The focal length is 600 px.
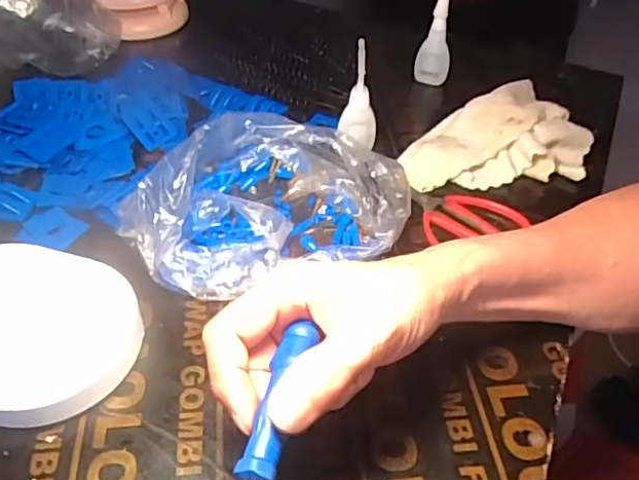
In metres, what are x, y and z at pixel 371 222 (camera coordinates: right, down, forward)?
(0.040, -0.014, 0.463)

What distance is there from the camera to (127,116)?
0.568 metres

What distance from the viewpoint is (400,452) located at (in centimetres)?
36.0

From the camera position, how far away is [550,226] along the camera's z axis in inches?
15.76

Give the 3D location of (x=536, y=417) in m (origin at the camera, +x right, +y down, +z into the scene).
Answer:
(0.137, 0.112, 0.378)

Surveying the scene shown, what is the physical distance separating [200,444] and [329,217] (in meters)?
0.212

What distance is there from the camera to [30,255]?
0.417 m

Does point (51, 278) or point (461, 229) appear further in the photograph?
point (461, 229)

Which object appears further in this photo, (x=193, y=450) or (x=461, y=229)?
(x=461, y=229)

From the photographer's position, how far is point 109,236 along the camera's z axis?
1.545 ft

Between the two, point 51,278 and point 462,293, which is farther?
point 51,278

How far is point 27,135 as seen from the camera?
21.27 inches

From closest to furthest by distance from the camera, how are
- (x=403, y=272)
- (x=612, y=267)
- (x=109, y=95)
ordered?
1. (x=403, y=272)
2. (x=612, y=267)
3. (x=109, y=95)

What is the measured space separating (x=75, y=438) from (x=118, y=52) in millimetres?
445

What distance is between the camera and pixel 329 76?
64.0 centimetres

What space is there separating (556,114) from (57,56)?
20.46 inches

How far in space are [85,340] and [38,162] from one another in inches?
8.34

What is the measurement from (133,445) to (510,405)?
236mm

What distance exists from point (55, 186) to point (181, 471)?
28.4 cm

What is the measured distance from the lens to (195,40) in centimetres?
69.7

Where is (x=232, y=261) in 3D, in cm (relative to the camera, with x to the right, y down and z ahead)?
(-6.5, 1.6, 44.5)

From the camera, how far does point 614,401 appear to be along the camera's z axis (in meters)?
0.758

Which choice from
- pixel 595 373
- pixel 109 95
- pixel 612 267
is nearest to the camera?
pixel 612 267
